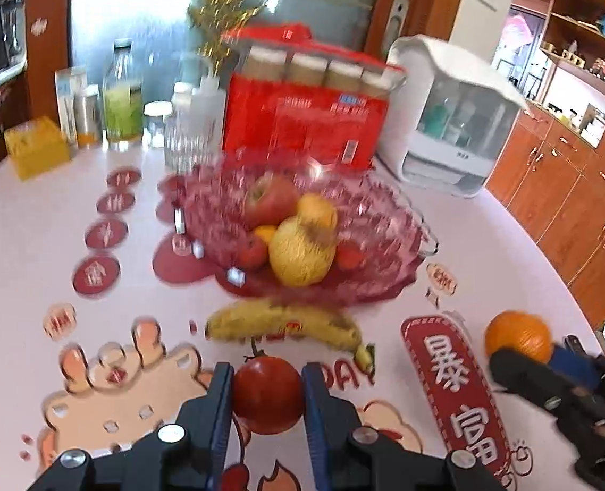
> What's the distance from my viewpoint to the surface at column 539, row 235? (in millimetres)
Maybe 1685 millimetres.
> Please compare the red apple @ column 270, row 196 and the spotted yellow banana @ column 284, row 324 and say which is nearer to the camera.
The spotted yellow banana, I think.
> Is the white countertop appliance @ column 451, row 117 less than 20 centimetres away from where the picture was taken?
no
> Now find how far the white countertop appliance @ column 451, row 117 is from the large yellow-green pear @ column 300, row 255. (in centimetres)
Best guess: 47.8 centimetres.
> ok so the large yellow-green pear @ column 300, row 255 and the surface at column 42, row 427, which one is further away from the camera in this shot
The large yellow-green pear @ column 300, row 255 is more distant.
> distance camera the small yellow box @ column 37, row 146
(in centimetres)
Roughly 39.3 centimetres from the viewpoint.
